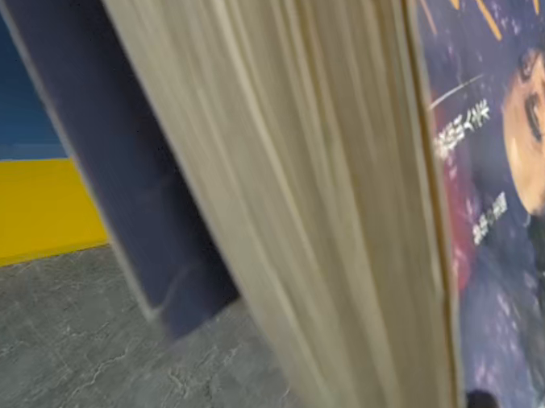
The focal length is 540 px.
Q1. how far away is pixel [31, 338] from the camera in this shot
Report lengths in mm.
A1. 385 mm

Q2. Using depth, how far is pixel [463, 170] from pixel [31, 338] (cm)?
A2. 33.8 cm

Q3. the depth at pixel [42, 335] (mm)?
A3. 389 mm

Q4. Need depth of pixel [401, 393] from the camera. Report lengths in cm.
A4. 6.1 cm

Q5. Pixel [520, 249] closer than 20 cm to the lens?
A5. yes

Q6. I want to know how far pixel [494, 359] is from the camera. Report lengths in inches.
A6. 4.3 in

